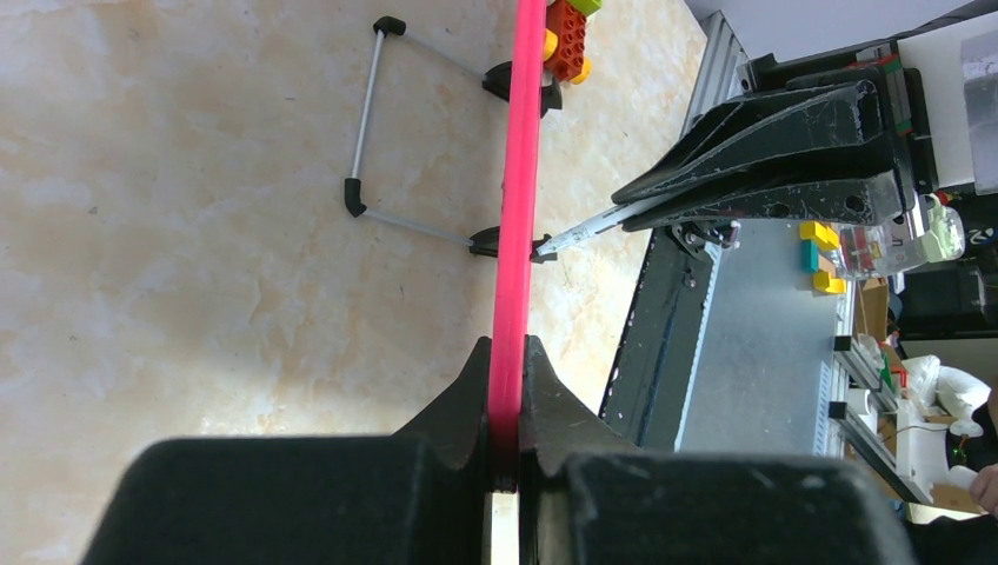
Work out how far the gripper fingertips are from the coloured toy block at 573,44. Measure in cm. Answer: ~41.8 cm.
